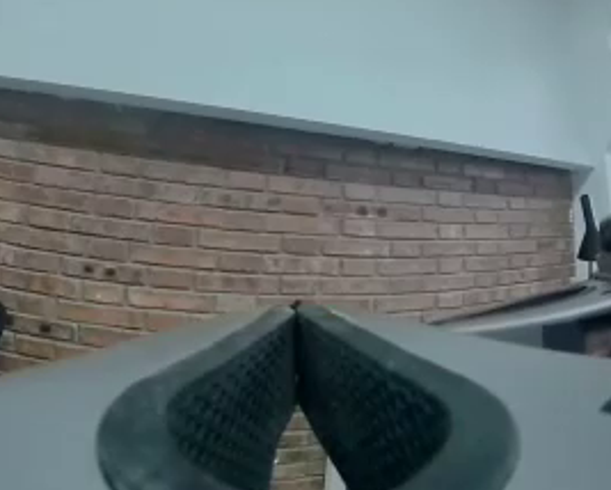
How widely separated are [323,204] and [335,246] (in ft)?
0.43

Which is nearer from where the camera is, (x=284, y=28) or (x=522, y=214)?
(x=284, y=28)

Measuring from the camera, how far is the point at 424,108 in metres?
1.02

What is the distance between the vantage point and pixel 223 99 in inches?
32.41

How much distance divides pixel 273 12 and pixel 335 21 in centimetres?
20.2

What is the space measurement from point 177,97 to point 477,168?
1.11 m

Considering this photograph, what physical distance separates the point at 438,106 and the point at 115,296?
1130 mm

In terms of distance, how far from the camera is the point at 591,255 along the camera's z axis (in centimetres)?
108.1

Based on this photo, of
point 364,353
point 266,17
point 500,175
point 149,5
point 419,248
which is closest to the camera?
point 364,353

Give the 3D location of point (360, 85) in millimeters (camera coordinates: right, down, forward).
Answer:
(170, -463, 942)

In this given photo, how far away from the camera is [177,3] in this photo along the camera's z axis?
761 mm

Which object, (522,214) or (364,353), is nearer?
(364,353)

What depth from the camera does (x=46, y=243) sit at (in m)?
0.83

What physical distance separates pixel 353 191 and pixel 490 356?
1.04m

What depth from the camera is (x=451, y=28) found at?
1.05 m

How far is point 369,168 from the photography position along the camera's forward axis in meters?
1.11

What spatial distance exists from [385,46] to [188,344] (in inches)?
44.43

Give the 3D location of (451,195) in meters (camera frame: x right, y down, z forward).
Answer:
(0.536, -0.160, 1.219)

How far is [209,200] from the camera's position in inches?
37.79

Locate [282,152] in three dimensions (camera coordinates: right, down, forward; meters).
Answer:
(-0.069, -0.277, 1.019)

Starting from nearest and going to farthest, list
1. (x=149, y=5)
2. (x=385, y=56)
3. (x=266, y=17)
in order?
(x=149, y=5) < (x=266, y=17) < (x=385, y=56)

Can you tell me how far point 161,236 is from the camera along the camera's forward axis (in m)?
0.93

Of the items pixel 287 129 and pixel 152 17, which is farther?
pixel 287 129
